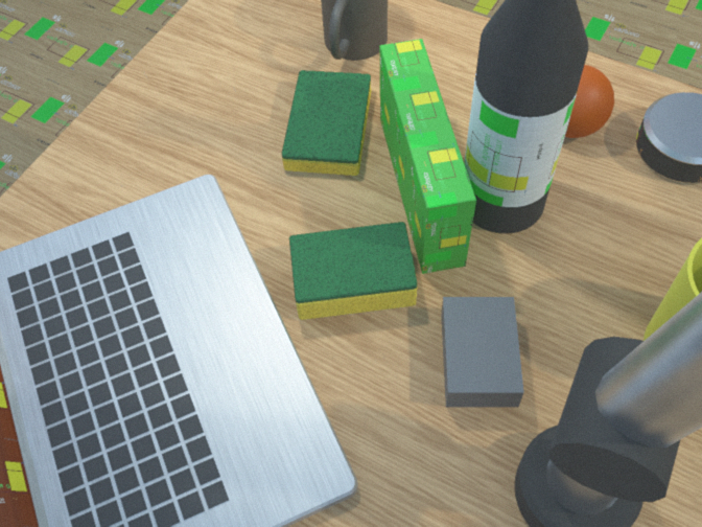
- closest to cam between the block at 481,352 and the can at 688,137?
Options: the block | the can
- the block
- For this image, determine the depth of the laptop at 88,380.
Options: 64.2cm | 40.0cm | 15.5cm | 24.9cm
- 64.2cm
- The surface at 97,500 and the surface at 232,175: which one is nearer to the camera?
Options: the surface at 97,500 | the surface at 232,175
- the surface at 97,500
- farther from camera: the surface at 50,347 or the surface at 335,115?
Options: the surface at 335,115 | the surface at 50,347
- the surface at 335,115
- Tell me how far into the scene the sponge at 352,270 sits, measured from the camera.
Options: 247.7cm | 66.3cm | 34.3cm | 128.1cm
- 66.3cm
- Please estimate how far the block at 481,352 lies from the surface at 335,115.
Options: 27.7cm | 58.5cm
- 27.7cm
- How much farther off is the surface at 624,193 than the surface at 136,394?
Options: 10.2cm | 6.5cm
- 10.2cm
